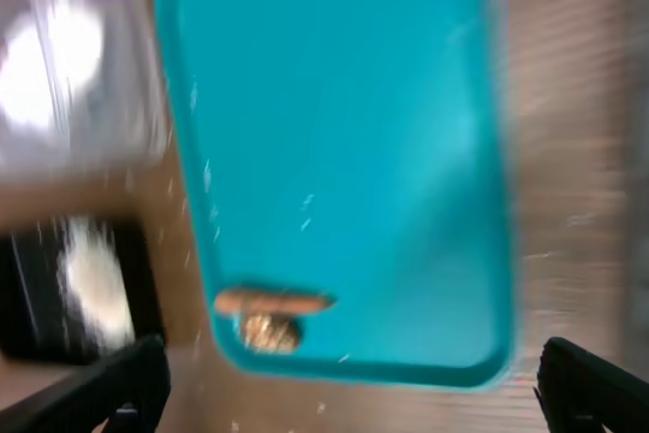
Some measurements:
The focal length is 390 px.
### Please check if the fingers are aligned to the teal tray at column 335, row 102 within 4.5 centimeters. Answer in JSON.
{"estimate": true}

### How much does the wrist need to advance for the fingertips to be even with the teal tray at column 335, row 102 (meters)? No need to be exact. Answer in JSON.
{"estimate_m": 0.28}

